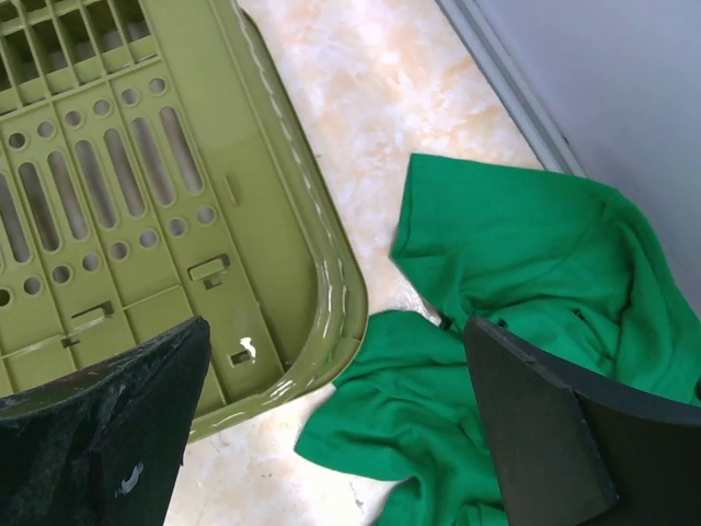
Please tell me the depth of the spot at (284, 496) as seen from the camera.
Around 34.5 centimetres.

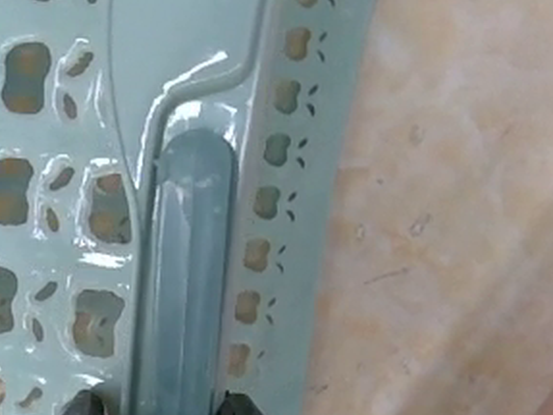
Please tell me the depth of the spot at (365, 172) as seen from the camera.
Around 32.9 centimetres.

